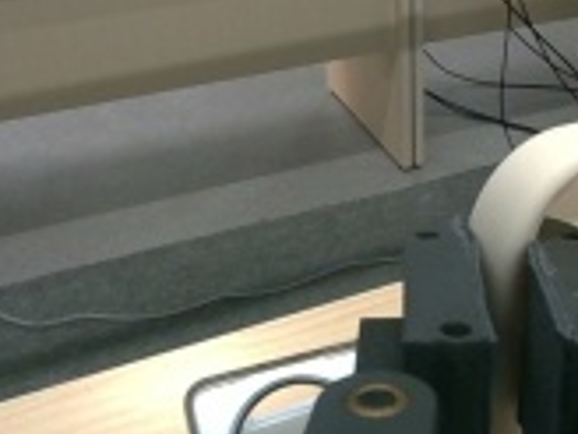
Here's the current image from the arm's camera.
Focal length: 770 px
From the lens, pixel (544, 97) is about 2.21 meters away.
Relative to the camera, pixel (452, 185) is deeper than pixel (558, 294) by 1.80 meters.
Pixel (318, 291) sits 1.61 meters from the camera.
In this image, the depth of pixel (121, 262) is roughly 1.77 meters.
Of pixel (389, 135) and pixel (333, 19), the camera is closer to pixel (333, 19).
